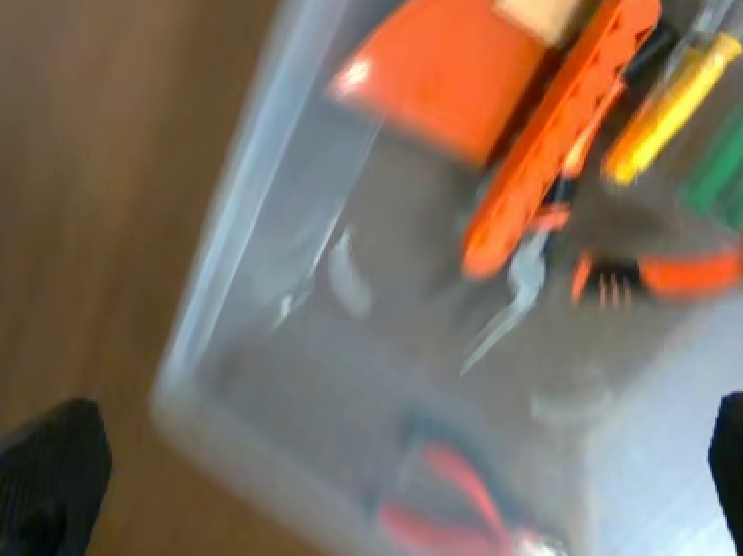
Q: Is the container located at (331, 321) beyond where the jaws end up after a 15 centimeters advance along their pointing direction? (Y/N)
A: Y
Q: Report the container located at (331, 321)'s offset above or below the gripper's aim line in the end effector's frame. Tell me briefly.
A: Go 13.7 centimeters down.
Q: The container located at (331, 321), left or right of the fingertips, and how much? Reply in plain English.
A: 4.5 centimeters to the left to line up with the container located at (331, 321).
